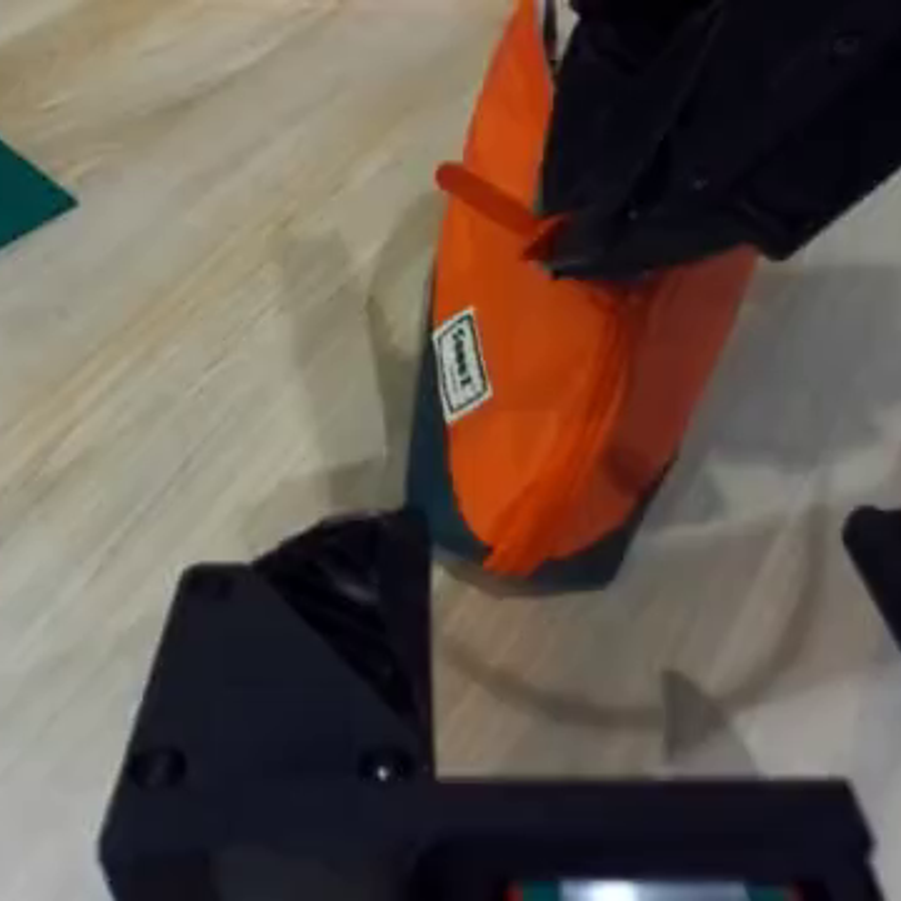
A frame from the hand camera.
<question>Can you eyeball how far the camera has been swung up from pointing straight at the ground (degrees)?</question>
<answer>35</answer>
